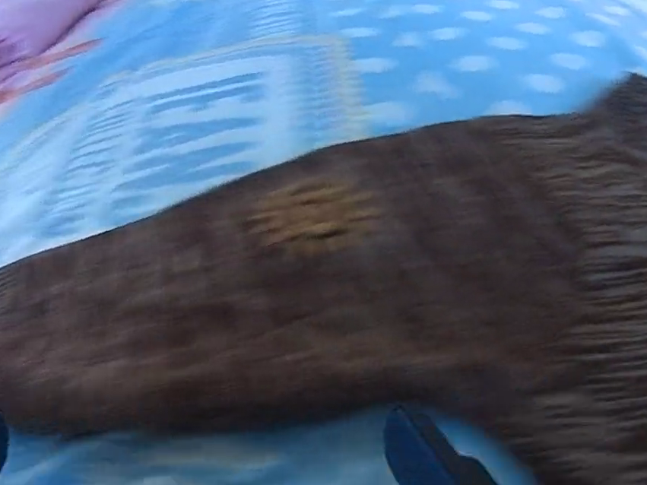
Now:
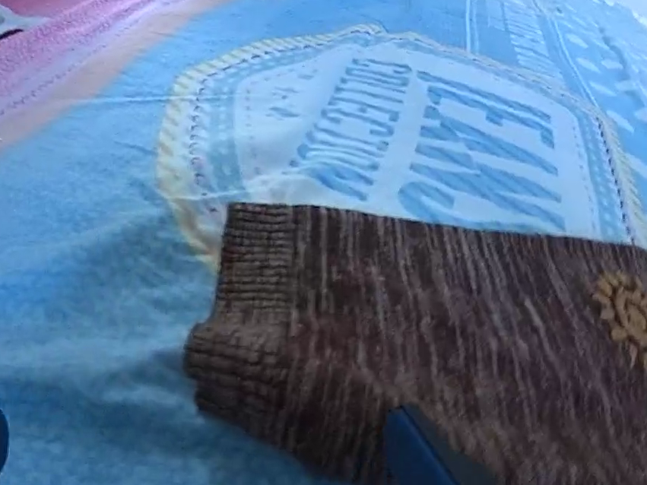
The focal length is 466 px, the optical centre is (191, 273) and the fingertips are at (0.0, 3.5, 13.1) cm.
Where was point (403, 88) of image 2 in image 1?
[128, 121]
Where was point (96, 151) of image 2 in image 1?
out of view
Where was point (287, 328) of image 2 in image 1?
out of view
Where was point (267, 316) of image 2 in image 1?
out of view
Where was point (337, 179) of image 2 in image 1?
[57, 227]
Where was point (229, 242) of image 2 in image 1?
out of view
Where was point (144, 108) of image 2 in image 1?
out of view
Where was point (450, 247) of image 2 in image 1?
[117, 242]
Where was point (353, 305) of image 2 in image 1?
[42, 316]
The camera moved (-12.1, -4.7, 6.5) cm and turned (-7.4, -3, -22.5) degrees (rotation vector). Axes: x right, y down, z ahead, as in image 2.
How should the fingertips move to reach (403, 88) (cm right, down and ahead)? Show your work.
Same point in image 1: (128, 121)
Lens distortion: too large to triangulate
Depth by eye ≈ 28.1 cm
Right of the camera ≈ 14.7 cm
Down from the camera ≈ -12.9 cm
From the fingertips = (right, down, depth) - fingertips = (14.7, -12.9, 28.1) - (0.0, 3.5, 13.1) = (14.7, -16.4, 15.0) cm
If I closed now, would that point be between the fingertips? no
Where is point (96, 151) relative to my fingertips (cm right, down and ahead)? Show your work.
Same point in image 1: out of view, so can't triangulate
Depth by eye ≈ 25.1 cm
Right of the camera ≈ -5.3 cm
Down from the camera ≈ -6.8 cm
From the fingertips = (right, down, depth) - fingertips = (-5.3, -6.8, 25.1) - (0.0, 3.5, 13.1) = (-5.3, -10.3, 12.0) cm
If I closed now, would that point be between the fingertips? no
